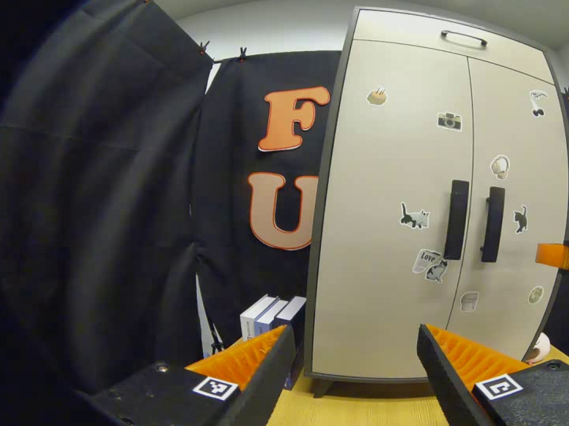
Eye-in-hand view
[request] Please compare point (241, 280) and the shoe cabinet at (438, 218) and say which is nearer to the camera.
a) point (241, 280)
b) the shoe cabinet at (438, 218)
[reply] b
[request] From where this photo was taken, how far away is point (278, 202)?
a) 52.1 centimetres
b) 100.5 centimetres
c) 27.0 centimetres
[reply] b
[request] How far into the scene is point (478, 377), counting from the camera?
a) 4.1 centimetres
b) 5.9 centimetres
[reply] b
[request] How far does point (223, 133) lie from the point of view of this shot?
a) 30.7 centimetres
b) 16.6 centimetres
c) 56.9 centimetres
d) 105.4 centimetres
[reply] d
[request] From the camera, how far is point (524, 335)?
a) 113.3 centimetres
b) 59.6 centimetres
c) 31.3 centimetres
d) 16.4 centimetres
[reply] c
